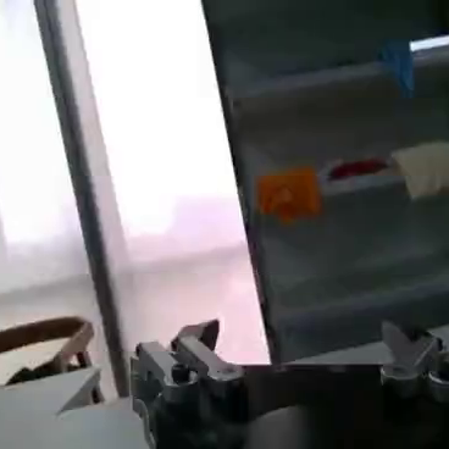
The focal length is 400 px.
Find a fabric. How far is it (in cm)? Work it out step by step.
Pixel: (428, 162)
Endpoints: (424, 145), (436, 195)
Size in the image = √((436 − 424)² + (195 − 145)²) = 51 px
Real size ≈ 15.7 cm
Depth = focal length × real size ÷ size in the image = 400 × 15.7 ÷ 51 = 123.1 cm
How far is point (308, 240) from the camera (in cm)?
158.5
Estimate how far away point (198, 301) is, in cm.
179.0
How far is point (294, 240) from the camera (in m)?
1.582
